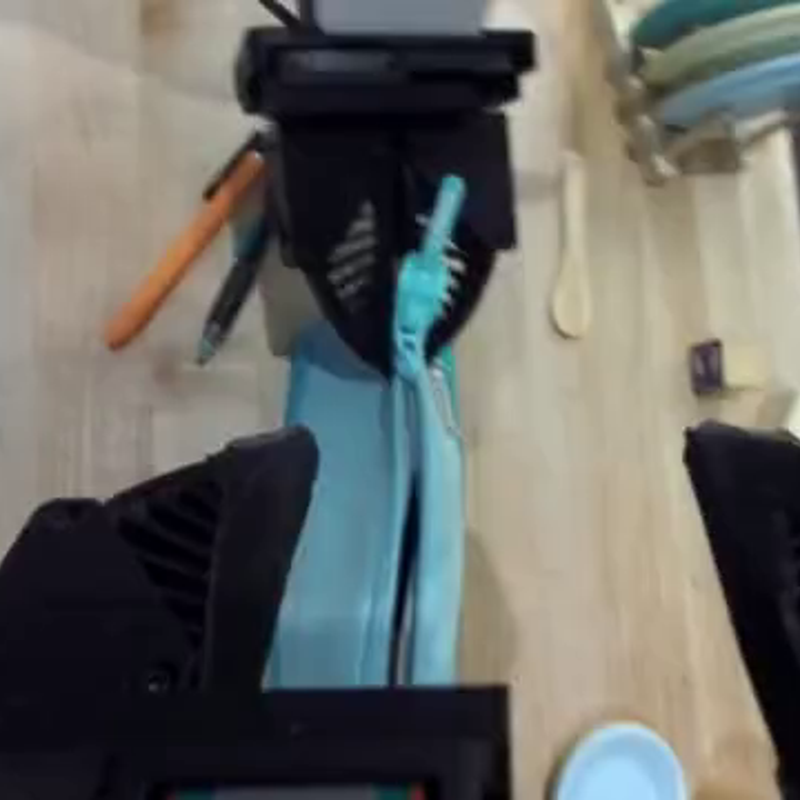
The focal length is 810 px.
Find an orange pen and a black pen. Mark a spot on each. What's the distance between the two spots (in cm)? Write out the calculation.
Orange pen: pixel (127, 323), depth ≈ 35.9 cm
Black pen: pixel (252, 243), depth ≈ 38.7 cm
Gap across the image ≈ 6.1 cm
Depth gap = 38.7 - 35.9 = 2.8 cm
Total distance = √(gap across the image² + depth gap²) = √(6.1² + 2.8²) = 6.7 cm
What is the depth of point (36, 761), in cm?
10.1
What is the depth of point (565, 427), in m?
0.448
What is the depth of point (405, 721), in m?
0.098
